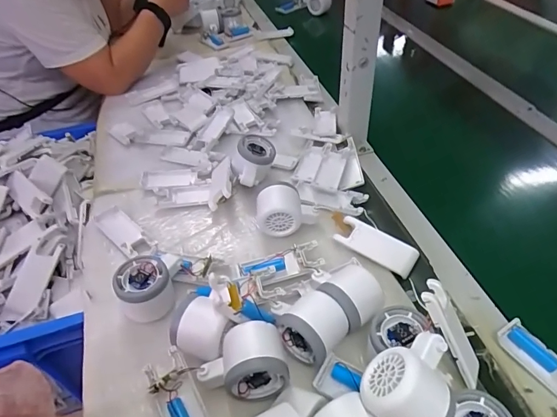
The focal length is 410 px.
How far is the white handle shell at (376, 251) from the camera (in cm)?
52.1
